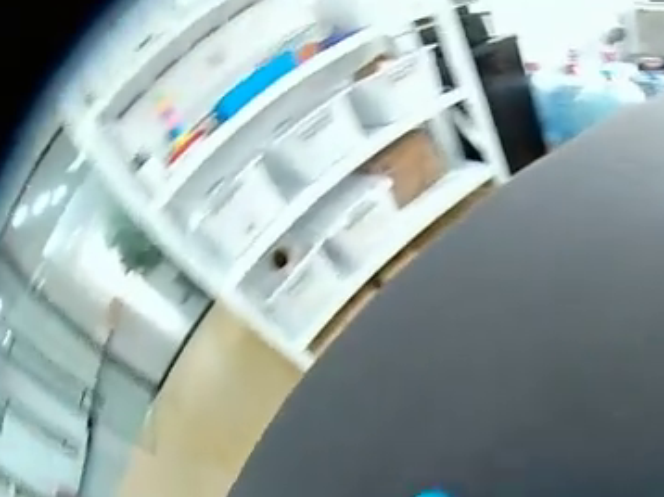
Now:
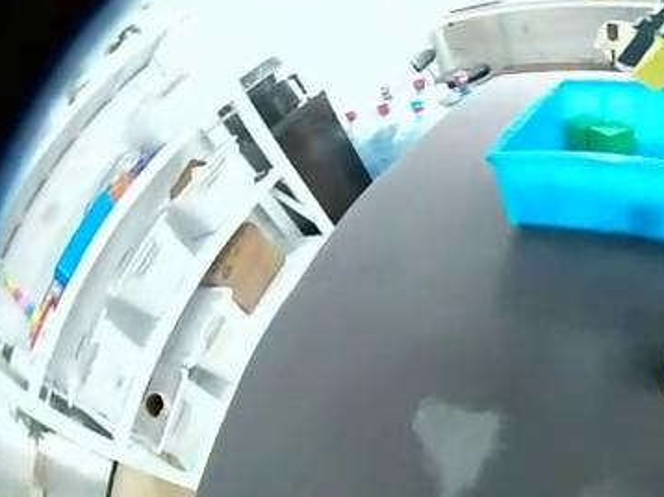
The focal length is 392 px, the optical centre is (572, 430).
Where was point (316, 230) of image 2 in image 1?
[478, 157]
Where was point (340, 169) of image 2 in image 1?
[512, 111]
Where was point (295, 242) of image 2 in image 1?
[456, 162]
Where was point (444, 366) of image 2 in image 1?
out of view
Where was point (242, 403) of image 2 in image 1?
[476, 223]
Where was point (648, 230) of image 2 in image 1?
out of view
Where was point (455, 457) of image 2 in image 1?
out of view
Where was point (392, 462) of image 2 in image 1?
[659, 292]
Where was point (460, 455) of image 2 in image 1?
out of view
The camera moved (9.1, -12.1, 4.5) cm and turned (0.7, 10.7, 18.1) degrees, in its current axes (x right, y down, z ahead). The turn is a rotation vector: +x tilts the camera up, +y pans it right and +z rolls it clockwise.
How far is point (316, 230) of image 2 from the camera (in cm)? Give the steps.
Match in image 1: (478, 157)
Lens distortion: too large to triangulate
Depth: about 119.9 cm
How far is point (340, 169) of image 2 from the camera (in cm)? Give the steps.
Match in image 1: (512, 111)
Lens distortion: too large to triangulate
Depth: about 112.1 cm
